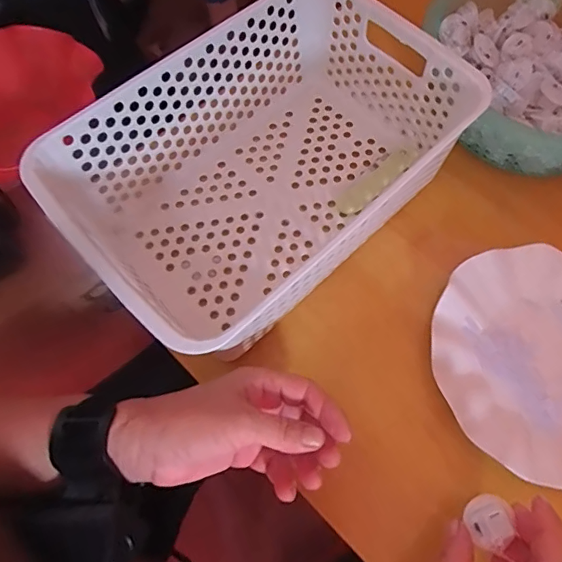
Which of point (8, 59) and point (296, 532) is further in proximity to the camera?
point (296, 532)

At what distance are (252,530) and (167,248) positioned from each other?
0.592 meters

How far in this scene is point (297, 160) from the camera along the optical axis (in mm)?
476

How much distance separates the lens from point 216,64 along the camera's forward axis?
1.374ft

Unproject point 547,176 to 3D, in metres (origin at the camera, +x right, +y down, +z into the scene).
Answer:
(0.255, -0.101, 0.444)

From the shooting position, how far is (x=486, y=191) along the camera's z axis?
45.4cm

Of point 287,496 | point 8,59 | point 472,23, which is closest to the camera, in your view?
point 287,496

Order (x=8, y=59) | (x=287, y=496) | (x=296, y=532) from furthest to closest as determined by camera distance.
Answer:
1. (x=296, y=532)
2. (x=8, y=59)
3. (x=287, y=496)

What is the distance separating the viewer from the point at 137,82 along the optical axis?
1.244ft

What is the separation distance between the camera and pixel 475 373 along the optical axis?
383mm

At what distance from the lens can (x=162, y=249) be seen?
0.446m

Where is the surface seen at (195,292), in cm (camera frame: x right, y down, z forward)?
(-7.1, 0.8, 42.9)

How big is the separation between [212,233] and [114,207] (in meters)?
0.089

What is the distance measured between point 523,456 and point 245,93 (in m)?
0.390

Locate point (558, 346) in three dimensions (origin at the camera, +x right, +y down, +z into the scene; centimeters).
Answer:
(22.9, 5.3, 39.3)

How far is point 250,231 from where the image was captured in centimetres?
44.9

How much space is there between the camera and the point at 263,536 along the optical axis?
0.822 metres

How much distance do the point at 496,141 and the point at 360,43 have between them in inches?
6.10

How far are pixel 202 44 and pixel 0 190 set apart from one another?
0.293 metres

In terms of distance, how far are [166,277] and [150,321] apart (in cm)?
13.5

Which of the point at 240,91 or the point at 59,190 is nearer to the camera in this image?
the point at 59,190

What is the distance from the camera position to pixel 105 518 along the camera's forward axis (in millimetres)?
290

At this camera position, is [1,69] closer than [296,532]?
Yes
